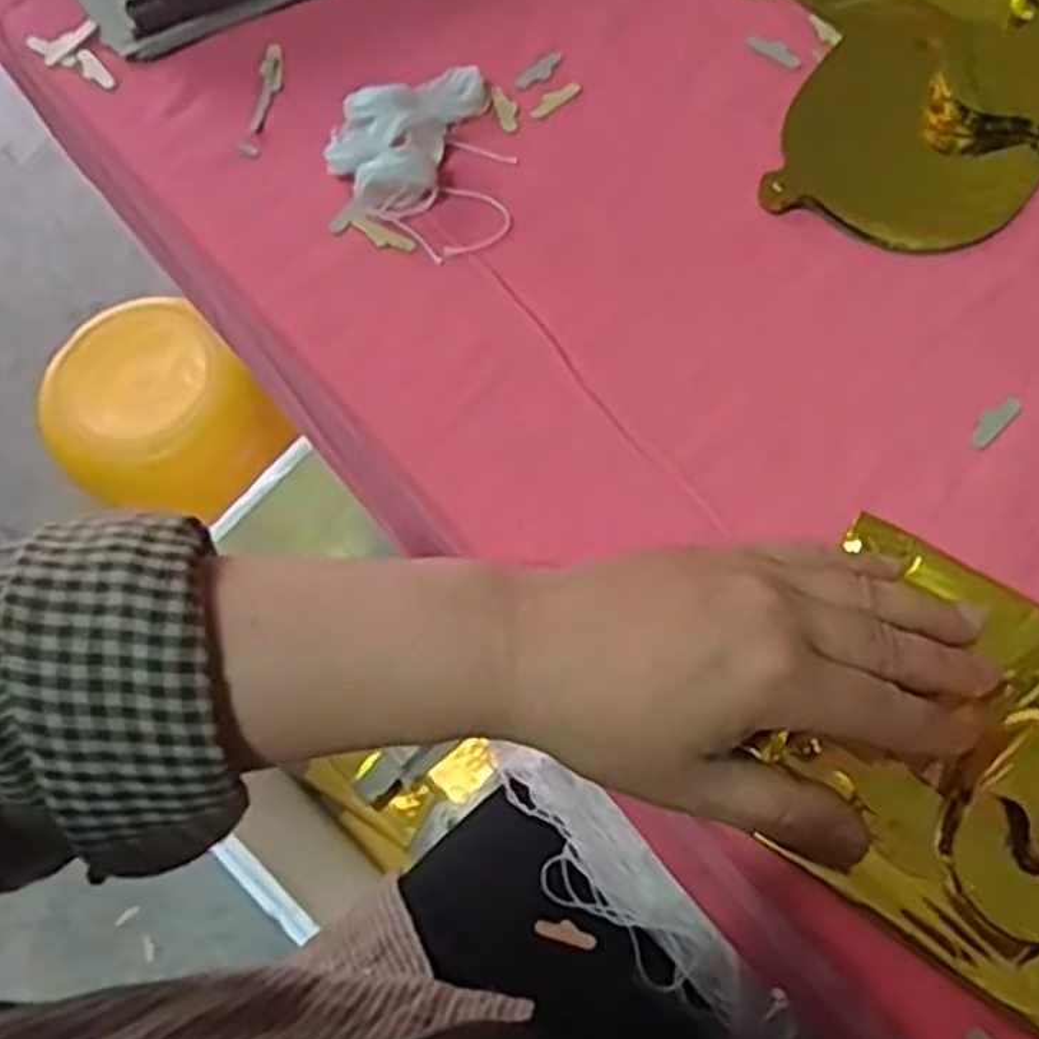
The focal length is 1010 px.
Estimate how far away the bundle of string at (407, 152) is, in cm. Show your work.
Edges: (442, 72), (442, 263)
True span ~ 7.6 cm
Span in the image = 263 - 72 = 191 px
Distance = focal length * true span / span in the image = 1010 * 7.6 / 191 = 40.2 cm
